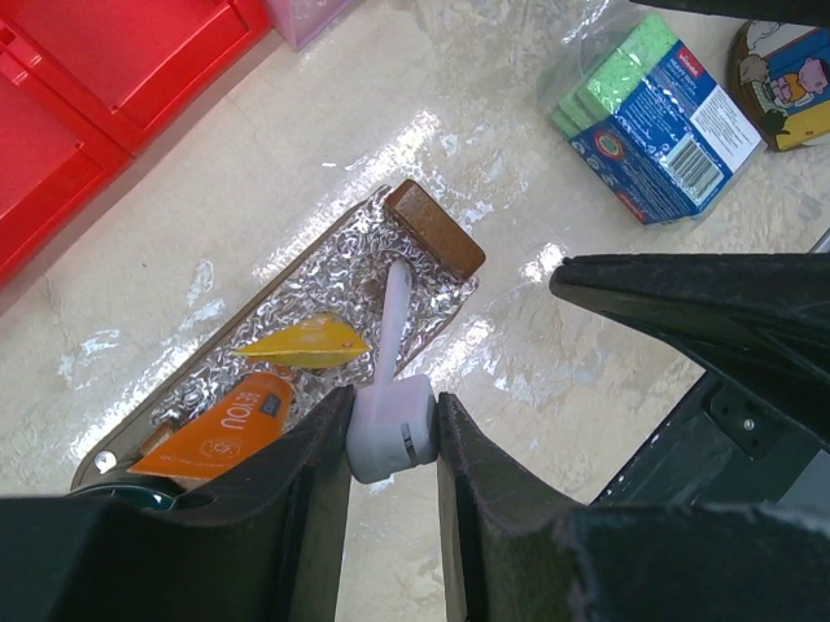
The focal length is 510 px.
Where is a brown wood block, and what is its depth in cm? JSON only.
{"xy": [416, 210], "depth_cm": 25.8}
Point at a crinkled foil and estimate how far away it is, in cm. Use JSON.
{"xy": [341, 279], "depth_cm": 26.5}
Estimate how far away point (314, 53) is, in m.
0.347
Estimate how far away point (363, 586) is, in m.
0.368
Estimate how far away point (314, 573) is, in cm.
8.4
